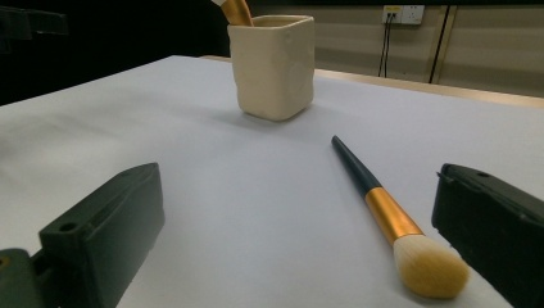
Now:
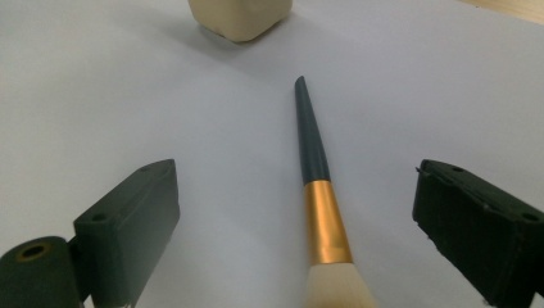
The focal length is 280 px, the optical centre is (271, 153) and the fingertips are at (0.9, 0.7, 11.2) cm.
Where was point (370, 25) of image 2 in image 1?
[373, 108]
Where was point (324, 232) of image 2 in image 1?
[393, 217]
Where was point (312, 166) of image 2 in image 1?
[367, 180]
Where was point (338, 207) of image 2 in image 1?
[396, 203]
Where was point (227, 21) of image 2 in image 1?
[272, 103]
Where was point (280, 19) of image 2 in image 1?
[305, 107]
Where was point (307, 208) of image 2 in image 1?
[371, 208]
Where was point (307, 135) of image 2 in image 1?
[354, 164]
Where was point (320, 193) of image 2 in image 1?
[380, 195]
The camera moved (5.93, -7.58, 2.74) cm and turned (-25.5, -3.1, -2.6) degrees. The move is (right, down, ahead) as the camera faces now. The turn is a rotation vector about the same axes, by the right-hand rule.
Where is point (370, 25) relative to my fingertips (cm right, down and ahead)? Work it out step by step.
Same point in image 1: (373, 108)
Lens distortion: small
With the camera's turn undone = (373, 108) rotated by (25.5, 3.1, 2.6) degrees = (419, -37)
Shift in y = -37 - 25 = -62 px
Pixels from centre = -37 - 153 = -190 px
Depth = (focal length * move down - pixels from centre * move ahead) / shift = (280 * (-7.58) - (-190) * 2.74) / (-62) = (-2122.4 - (-520.6)) / (-62) = -1601.8 / (-62) = 25.8 cm
Right of the camera = (x - centre x) * depth / focal length = (370 - 271) * 25.8 / 280 = 9.1 cm
Down from the camera = (y - centre y) * depth / focal length = (25 - 153) * 25.8 / 280 = -11.8 cm
From the fingertips = (right, down, depth) - fingertips = (9.1, -11.8, 25.8) - (0.9, 0.7, 11.2) = (8.2, -12.5, 14.6) cm
Between the fingers? no
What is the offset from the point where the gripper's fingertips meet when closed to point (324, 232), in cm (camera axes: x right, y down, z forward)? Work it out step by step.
Same point in image 1: (393, 217)
Lens distortion: small
With the camera's turn undone = (393, 217) rotated by (25.5, 3.1, 2.6) degrees = (411, 96)
Shift in y = 96 - 232 = -136 px
Pixels from centre = 96 - 153 = -57 px
Depth = (focal length * move down - pixels from centre * move ahead) / shift = (280 * (-7.58) - (-57) * 2.74) / (-136) = (-2122.4 - (-156.18)) / (-136) = -1966.22 / (-136) = 14.5 cm
Right of the camera = (x - centre x) * depth / focal length = (324 - 271) * 14.5 / 280 = 2.7 cm
Down from the camera = (y - centre y) * depth / focal length = (232 - 153) * 14.5 / 280 = 4.1 cm
From the fingertips = (right, down, depth) - fingertips = (2.7, 4.1, 14.5) - (0.9, 0.7, 11.2) = (1.8, 3.4, 3.3) cm
Between the fingers? no
